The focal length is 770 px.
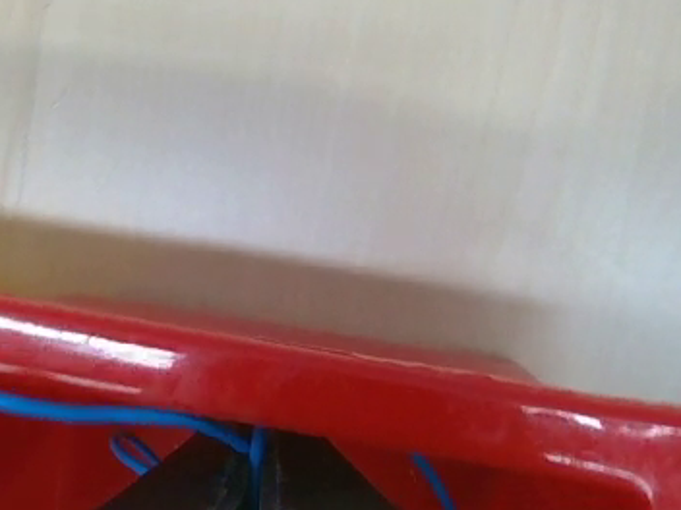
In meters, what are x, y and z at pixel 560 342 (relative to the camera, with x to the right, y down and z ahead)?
(0.047, 0.019, 0.167)

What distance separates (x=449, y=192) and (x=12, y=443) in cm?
10.4

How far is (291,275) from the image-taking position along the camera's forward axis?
0.172 m

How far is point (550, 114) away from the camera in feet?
0.545

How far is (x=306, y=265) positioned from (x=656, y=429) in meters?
0.090

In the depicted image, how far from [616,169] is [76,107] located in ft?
0.398

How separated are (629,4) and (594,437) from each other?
10.4 cm

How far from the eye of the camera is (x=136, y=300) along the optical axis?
17.6 cm

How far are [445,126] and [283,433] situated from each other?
0.089 meters

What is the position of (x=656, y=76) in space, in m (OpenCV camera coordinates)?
(0.066, -0.037, 0.164)

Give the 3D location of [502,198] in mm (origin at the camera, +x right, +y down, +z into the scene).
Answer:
(34, -12, 167)

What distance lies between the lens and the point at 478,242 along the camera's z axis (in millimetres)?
168

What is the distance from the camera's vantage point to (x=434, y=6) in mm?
168

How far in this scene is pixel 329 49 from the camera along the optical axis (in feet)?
0.560

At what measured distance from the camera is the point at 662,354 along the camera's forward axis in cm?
16.5

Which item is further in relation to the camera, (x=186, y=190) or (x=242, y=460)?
(x=186, y=190)

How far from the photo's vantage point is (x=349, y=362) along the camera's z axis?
0.099 metres

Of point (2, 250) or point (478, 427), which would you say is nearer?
point (478, 427)

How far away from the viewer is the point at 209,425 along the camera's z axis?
0.105m

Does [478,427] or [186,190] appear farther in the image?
[186,190]
